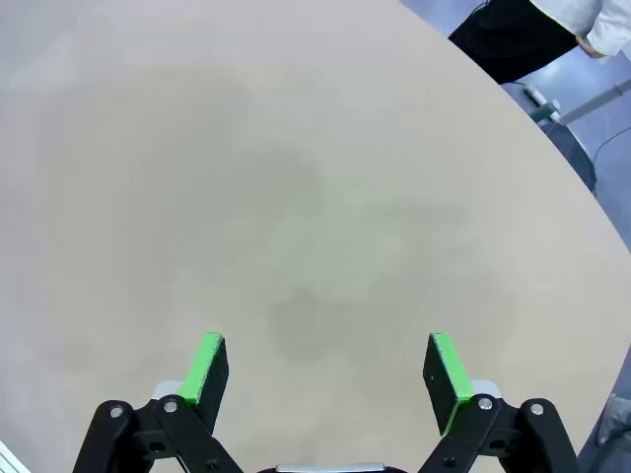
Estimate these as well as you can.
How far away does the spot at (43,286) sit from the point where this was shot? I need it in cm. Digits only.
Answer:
22.6
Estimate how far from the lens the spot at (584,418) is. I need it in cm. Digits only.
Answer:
29.9
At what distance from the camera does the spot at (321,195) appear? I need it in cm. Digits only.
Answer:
27.3
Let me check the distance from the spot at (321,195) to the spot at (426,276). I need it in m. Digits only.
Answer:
0.107
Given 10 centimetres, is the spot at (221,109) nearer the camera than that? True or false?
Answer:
false
